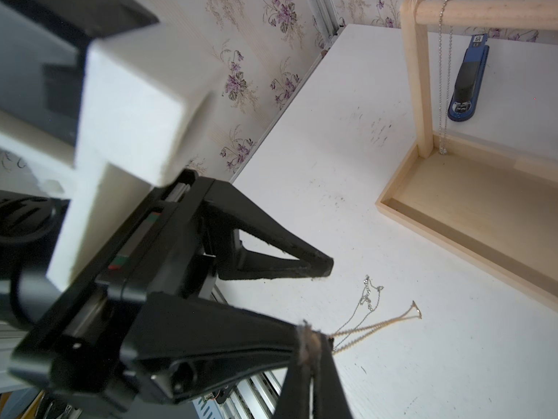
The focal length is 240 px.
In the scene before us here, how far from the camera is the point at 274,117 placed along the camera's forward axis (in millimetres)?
750

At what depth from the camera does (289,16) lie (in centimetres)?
64.2

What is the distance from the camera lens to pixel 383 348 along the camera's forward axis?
0.345 metres

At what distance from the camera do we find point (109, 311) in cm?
10.0

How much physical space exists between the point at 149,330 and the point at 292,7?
2.516ft

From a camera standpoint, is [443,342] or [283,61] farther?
[283,61]

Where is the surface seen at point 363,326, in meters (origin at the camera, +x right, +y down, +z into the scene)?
(0.133, 0.170, 0.370)

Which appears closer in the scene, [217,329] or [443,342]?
[217,329]

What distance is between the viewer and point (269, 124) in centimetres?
75.2

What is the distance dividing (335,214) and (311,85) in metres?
0.359

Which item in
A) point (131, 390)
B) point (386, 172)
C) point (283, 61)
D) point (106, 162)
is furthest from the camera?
point (283, 61)

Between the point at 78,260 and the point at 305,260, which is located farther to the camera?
the point at 305,260

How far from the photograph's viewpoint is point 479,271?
31.2 centimetres

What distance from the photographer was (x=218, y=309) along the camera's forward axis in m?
0.098

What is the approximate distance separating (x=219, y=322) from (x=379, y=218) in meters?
0.377

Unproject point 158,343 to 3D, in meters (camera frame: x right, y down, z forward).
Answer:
(-0.039, 0.041, 0.086)

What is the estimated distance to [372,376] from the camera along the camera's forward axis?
0.341 metres

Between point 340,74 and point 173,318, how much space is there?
642 mm

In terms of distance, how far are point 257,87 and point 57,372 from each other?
2.282 ft

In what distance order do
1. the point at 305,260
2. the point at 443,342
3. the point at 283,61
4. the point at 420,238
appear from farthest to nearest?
the point at 283,61 > the point at 420,238 > the point at 443,342 > the point at 305,260

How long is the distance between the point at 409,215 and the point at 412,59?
8.66 inches

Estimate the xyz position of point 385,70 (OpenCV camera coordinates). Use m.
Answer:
(0.241, -0.293, 0.525)

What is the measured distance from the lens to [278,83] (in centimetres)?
70.8
